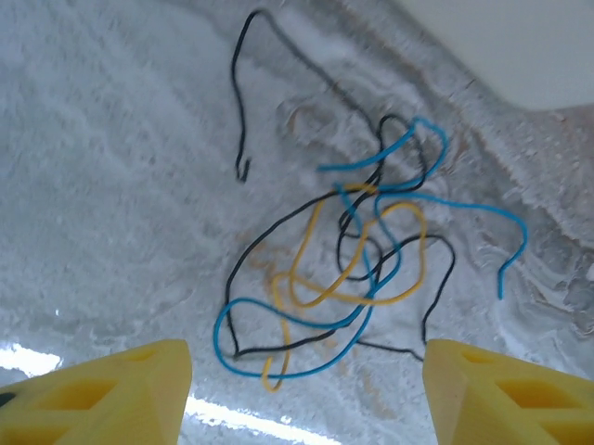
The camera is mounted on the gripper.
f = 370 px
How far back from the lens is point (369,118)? 171 mm.
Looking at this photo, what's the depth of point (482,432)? 65 mm.
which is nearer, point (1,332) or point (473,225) Point (1,332).
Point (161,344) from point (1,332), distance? 89 mm.
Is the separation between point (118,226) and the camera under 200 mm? Yes.
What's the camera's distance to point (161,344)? 85 mm.
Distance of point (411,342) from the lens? 186 mm.
